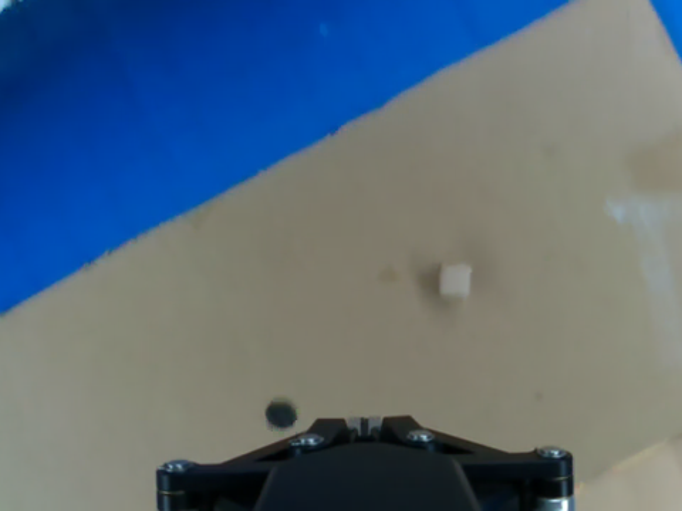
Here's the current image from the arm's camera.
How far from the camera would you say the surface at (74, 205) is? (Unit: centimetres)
The depth is 46.8 cm.
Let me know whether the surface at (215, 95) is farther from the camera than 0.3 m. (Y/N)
Y
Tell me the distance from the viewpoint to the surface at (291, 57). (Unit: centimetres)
Roughly 45.3 cm from the viewpoint.
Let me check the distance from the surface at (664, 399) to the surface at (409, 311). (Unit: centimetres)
Roughly 18.4 cm in a straight line.
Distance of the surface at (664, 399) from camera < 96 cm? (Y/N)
Y
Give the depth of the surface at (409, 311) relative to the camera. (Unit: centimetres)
44.4 cm from the camera.
